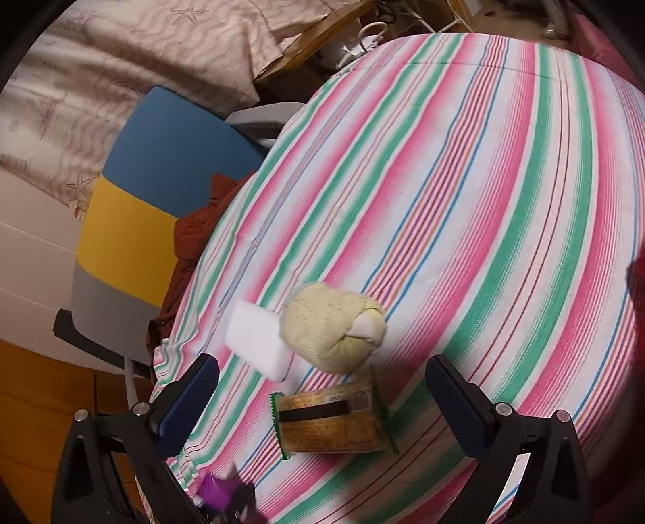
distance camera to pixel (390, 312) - 17.1 centimetres
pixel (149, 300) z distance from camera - 83.5 centimetres
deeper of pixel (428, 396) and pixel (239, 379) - pixel (239, 379)
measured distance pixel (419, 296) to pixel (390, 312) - 2.3 centimetres
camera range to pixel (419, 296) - 16.1 centimetres
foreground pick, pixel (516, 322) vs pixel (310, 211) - pixel (516, 322)
